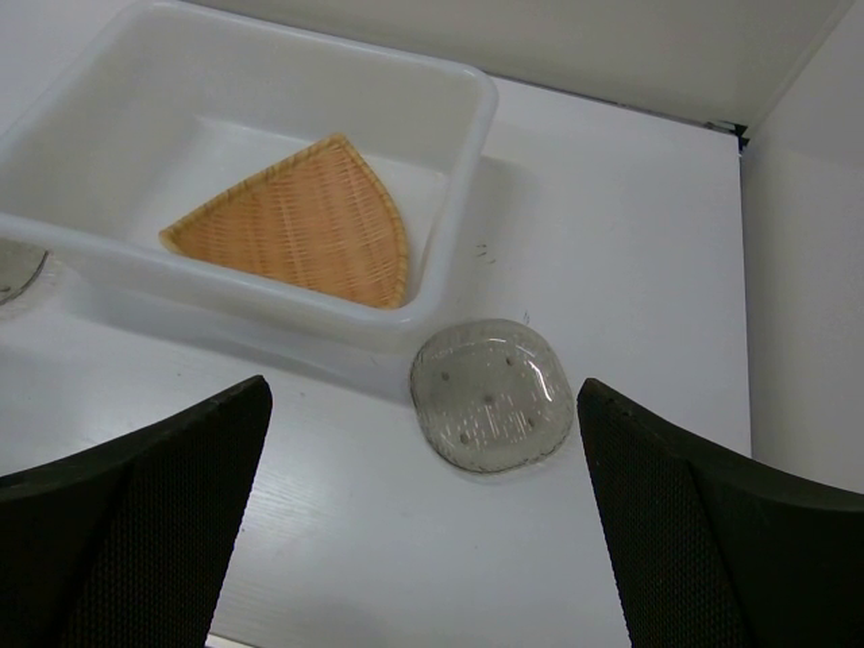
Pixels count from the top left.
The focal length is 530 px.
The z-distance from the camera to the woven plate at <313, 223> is 557 millimeters.
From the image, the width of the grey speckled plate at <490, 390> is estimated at 147 millimeters.
